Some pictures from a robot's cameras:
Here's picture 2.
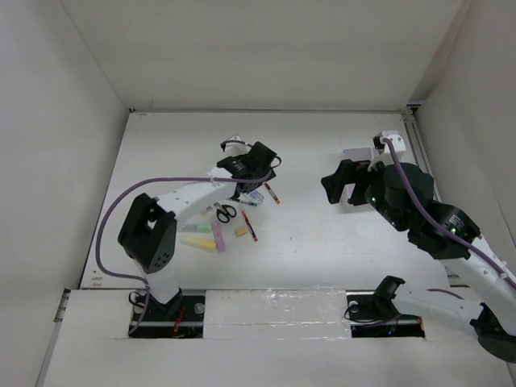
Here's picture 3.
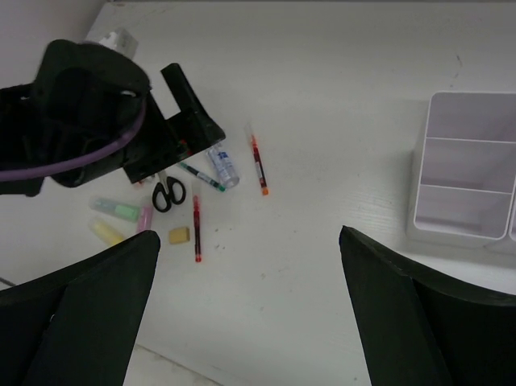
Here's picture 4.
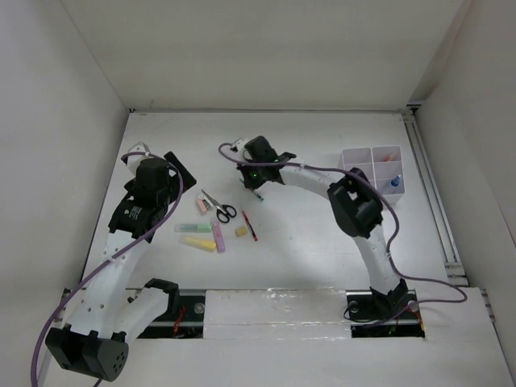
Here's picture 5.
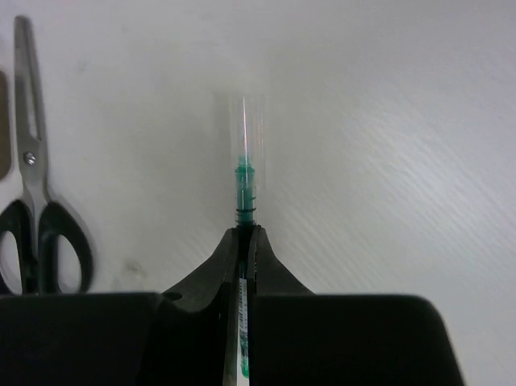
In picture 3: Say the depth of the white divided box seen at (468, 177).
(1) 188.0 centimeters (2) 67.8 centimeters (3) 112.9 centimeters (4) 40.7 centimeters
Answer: 4
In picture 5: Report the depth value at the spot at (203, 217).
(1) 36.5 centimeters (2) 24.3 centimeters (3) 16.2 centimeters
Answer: 3
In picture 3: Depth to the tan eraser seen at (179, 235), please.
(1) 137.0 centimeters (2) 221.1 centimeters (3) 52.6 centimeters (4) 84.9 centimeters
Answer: 3
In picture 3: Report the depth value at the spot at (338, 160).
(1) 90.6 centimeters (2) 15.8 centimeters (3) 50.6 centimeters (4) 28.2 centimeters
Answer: 3
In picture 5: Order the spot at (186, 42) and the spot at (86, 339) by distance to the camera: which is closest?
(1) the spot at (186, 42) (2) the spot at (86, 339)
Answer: 2
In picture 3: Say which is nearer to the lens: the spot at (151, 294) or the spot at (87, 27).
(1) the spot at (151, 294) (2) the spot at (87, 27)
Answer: 1
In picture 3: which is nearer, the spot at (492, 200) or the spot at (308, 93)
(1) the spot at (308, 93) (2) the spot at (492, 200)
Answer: 2
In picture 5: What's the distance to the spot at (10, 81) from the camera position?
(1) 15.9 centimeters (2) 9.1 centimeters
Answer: 1
